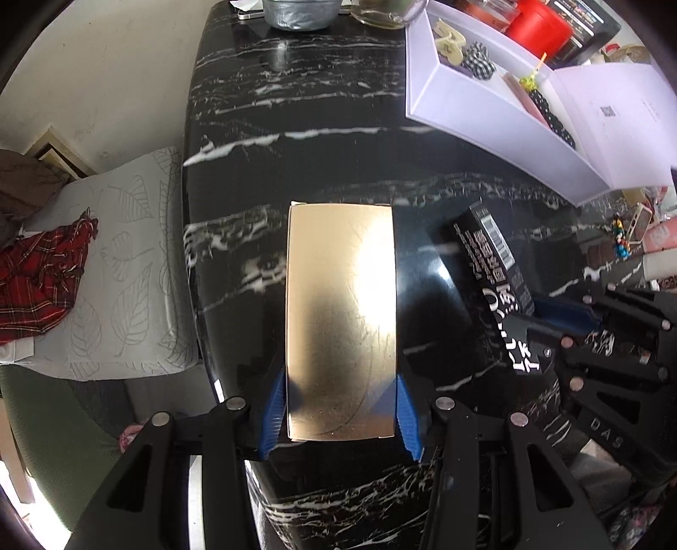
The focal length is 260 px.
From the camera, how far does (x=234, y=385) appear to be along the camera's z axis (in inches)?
4.96

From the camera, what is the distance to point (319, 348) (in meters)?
0.095

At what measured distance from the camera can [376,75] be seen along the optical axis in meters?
0.170

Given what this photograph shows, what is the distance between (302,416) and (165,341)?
40.7cm

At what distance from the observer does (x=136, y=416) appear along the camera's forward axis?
70.7cm

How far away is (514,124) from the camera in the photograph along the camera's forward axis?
134mm

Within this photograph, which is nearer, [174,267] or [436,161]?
[436,161]

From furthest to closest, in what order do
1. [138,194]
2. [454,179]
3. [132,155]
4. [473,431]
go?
1. [132,155]
2. [138,194]
3. [454,179]
4. [473,431]

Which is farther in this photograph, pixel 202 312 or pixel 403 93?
pixel 403 93

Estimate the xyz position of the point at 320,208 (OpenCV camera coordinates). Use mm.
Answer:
(-7, -33, 107)

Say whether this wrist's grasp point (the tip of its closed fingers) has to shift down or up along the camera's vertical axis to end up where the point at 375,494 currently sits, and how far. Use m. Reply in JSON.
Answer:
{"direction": "down", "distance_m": 0.097}

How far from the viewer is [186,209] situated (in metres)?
0.137

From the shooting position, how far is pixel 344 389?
0.093 metres

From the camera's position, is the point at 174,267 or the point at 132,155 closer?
the point at 174,267

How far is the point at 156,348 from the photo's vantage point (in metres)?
0.368

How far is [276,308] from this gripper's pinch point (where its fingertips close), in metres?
0.040

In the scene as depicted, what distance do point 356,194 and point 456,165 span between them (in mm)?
87

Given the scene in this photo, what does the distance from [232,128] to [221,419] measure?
0.173 metres

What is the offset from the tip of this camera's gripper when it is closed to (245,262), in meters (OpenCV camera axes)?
(-0.050, -0.048, 0.005)

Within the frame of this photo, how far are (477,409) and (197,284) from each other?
192 mm

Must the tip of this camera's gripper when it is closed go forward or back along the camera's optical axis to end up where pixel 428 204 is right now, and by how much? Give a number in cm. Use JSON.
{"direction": "forward", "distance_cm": 2.5}

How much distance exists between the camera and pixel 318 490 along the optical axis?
0.121 meters

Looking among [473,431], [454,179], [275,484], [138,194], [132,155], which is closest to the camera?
[473,431]

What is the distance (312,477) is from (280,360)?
0.086 metres

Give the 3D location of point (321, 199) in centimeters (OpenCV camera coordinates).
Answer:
(-1.0, -5.1, 14.6)

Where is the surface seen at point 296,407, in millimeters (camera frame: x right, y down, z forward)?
(-15, 46, 90)
